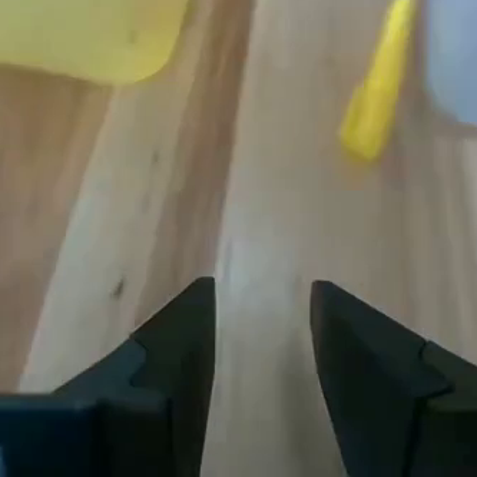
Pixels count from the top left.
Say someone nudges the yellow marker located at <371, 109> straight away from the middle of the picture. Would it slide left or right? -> right
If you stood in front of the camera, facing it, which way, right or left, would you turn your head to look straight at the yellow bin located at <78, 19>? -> right
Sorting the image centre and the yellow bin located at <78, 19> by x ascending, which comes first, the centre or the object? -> the object
